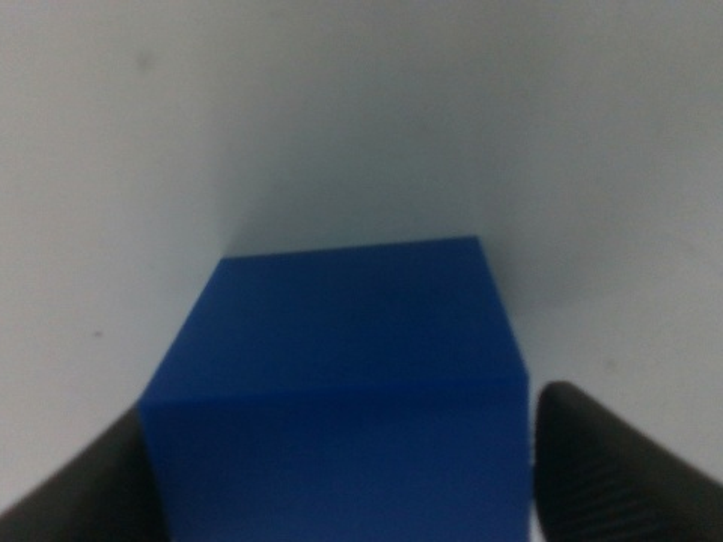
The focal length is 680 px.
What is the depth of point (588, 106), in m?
0.124
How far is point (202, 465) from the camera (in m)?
0.096
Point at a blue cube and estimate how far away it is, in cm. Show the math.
Pixel: (335, 398)
Edges: (142, 397), (526, 388)
Span in pixels = √((526 - 142)² + (397 - 388)²) = 384 px
Physical span ≈ 5.2 cm
Depth = focal length × physical span / span in pixels = 680 × 5.2 / 384 = 9.2 cm
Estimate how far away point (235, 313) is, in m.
0.116
